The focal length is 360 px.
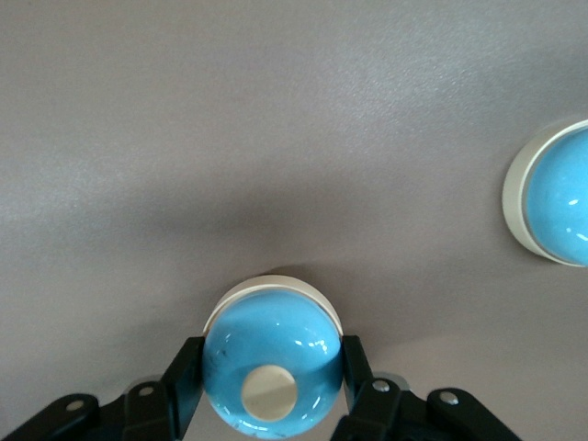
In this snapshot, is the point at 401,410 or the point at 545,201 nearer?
the point at 401,410

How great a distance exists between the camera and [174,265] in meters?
0.17

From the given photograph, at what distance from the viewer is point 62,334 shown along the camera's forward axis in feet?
0.60

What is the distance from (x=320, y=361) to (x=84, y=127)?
0.480ft

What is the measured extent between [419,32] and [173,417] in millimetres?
170

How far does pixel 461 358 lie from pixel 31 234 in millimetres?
223

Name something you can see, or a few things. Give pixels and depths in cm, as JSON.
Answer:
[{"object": "blue bell", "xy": [271, 370], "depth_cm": 12.0}]

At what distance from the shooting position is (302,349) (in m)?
0.12

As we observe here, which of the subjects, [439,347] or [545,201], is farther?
[439,347]

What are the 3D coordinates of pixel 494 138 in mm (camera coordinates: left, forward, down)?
(-88, 156, -37)

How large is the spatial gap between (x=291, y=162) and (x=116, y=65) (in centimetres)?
8.9

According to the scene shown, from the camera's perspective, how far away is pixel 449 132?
0.512 feet

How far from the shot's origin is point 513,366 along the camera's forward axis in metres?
0.18

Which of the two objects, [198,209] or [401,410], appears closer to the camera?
[401,410]

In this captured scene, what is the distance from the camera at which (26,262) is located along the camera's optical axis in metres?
0.18

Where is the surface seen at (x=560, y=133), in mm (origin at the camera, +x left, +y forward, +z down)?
(-110, 146, -37)

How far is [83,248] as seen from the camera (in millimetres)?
174

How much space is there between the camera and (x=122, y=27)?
0.15 m
